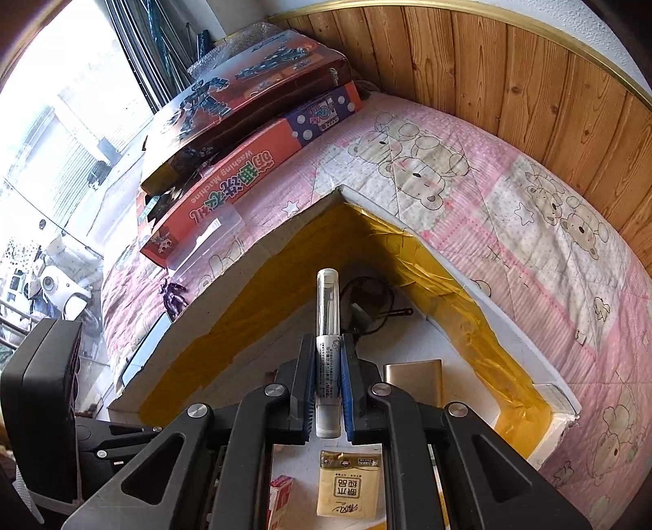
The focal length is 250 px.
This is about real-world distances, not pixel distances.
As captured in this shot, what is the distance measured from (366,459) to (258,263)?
0.601ft

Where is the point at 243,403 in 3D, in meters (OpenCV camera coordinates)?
(-0.027, 0.041, 0.070)

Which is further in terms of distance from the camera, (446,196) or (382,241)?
(446,196)

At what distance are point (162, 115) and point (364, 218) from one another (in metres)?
0.635

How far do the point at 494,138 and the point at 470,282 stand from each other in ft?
1.125

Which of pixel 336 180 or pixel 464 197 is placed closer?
pixel 464 197

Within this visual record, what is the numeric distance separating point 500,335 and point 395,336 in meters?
0.120

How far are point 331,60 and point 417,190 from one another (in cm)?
27.2

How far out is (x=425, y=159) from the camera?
31.3 centimetres

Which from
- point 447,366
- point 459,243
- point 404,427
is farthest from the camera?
point 459,243

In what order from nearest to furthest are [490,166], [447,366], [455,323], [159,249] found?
[455,323] → [447,366] → [490,166] → [159,249]

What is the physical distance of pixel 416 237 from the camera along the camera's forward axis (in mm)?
138

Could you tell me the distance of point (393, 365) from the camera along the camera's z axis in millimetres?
180

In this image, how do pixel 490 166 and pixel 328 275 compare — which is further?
pixel 490 166

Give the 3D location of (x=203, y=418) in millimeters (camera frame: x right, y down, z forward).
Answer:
(-37, 44, 61)

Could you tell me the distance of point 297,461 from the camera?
20.1 centimetres

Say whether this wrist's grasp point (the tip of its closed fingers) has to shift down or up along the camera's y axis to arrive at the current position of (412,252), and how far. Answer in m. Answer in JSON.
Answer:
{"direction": "up", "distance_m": 0.052}

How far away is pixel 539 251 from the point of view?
0.213 metres

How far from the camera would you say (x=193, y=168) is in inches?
14.99

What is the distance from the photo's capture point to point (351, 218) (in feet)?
0.618

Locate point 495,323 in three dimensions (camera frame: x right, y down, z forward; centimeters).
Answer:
(9.5, 2.6, 11.5)

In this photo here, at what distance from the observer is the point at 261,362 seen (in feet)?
0.840

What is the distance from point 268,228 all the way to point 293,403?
289mm

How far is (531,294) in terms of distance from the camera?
0.661 ft

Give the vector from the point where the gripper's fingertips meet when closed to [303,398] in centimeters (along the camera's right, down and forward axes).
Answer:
(-0.9, 0.4, -5.2)

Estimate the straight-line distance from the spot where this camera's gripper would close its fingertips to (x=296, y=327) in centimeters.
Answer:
13.6

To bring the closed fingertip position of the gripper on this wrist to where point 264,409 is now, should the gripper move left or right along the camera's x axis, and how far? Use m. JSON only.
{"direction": "left", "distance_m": 0.020}
